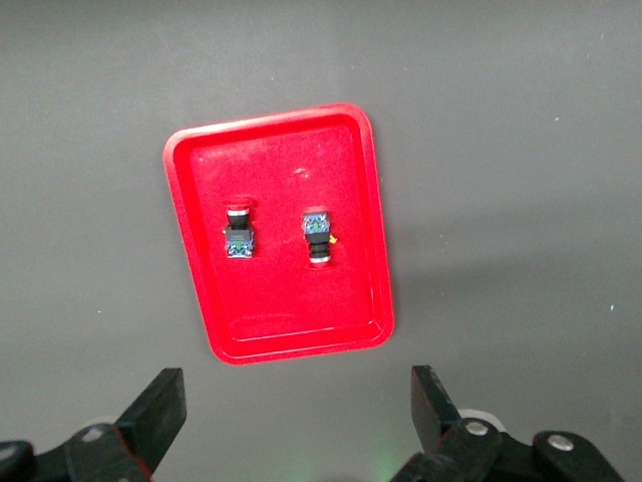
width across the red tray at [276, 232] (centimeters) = 27.3
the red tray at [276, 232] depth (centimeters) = 54.2
